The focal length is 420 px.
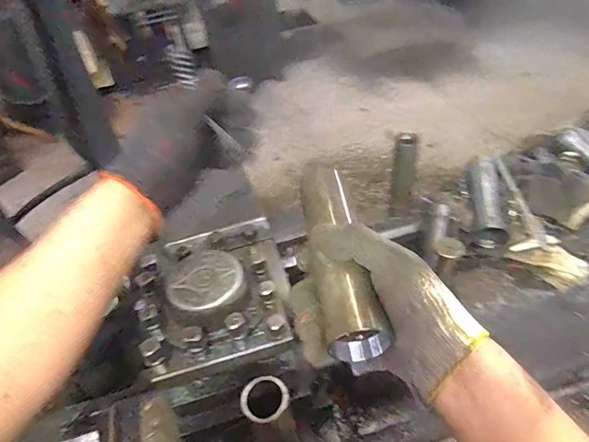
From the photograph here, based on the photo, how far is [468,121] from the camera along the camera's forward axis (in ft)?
8.076

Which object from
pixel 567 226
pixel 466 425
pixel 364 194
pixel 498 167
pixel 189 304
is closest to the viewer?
pixel 466 425

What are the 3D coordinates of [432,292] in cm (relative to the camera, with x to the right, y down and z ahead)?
(9.0, 4.7, 27.3)

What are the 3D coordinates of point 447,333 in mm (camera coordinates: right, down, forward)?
(97, 72, 267)

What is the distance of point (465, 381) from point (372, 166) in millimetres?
1291

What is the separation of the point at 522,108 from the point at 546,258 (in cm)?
207.8

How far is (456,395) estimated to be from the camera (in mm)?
270

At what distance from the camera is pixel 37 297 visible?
0.304 meters

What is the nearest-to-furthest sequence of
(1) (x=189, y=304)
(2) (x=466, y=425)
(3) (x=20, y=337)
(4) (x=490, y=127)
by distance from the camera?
1. (2) (x=466, y=425)
2. (3) (x=20, y=337)
3. (1) (x=189, y=304)
4. (4) (x=490, y=127)

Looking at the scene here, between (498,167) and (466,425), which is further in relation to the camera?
(498,167)

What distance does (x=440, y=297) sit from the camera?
27.4 cm

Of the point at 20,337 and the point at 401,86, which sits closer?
the point at 20,337

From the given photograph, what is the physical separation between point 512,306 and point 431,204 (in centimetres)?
22.7

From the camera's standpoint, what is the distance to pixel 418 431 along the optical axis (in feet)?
1.753

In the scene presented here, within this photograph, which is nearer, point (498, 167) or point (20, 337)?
point (20, 337)

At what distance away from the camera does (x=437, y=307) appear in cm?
27.1

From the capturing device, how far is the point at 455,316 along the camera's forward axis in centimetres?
27.2

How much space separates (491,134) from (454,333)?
241.6cm

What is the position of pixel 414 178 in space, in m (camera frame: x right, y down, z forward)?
(0.228, -0.081, 0.802)

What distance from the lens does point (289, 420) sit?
0.535 m

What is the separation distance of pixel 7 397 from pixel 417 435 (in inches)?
17.89

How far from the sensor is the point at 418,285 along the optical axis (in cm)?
27.5

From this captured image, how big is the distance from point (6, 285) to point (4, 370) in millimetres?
57
